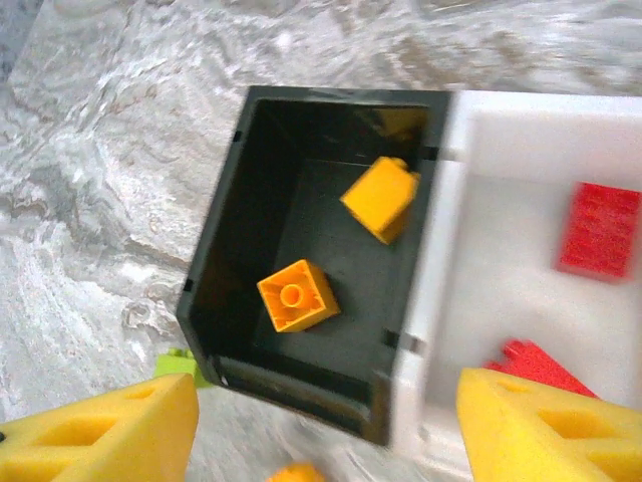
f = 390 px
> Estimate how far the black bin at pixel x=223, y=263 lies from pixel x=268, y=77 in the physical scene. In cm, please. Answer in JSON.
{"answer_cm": 18.7}
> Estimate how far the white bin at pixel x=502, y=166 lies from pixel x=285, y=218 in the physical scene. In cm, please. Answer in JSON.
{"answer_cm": 14.7}
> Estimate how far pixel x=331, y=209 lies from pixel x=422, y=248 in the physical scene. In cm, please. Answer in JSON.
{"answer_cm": 11.4}
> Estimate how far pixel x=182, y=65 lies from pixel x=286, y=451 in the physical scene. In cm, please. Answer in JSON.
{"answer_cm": 34.7}
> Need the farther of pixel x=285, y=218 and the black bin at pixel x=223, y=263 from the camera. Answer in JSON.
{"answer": "pixel x=285, y=218"}
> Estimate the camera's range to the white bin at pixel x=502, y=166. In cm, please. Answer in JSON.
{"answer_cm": 23.0}
